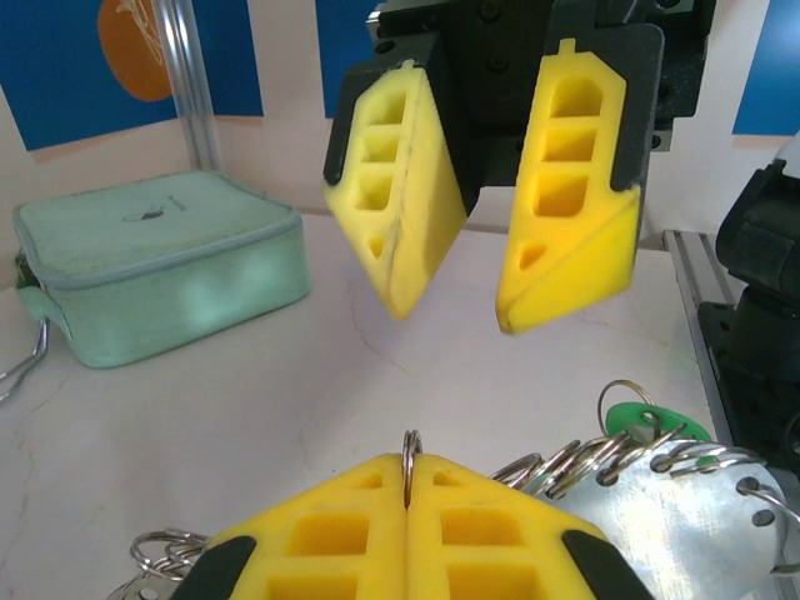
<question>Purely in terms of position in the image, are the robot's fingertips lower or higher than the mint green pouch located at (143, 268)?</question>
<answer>The robot's fingertips are lower in the image.</answer>
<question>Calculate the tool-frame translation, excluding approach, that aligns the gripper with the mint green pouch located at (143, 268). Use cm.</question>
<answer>Aligning the claw with the mint green pouch located at (143, 268) in the gripper's own frame takes 20.8 centimeters to the left and 7.3 centimeters down.</answer>
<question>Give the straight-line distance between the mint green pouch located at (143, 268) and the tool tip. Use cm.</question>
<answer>About 36.3 centimeters from the mint green pouch located at (143, 268).</answer>
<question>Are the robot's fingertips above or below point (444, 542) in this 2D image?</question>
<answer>In the 2D image, the robot's fingertips are above point (444, 542).</answer>
